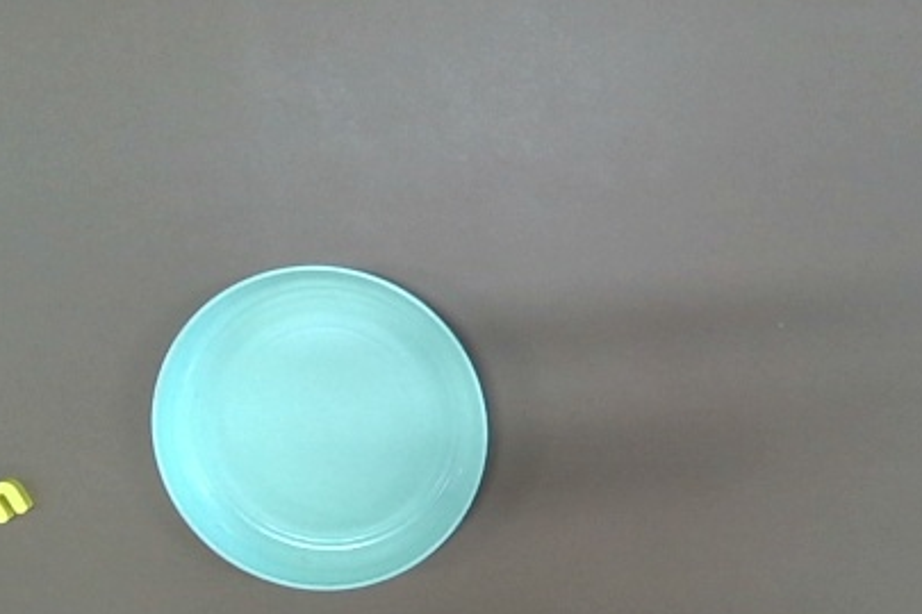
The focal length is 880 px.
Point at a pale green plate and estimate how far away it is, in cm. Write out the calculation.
Location: (319, 430)
Endpoints: (151, 428), (488, 428)
Span in the image = 488 - 151 = 337 px
Actual span ≈ 20.0 cm
Distance from the camera = focal length · actual span / span in the image = 880 · 20.0 / 337 = 52.2 cm
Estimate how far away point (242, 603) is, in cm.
56.4
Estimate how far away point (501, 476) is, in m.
0.546
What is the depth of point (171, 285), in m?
0.531
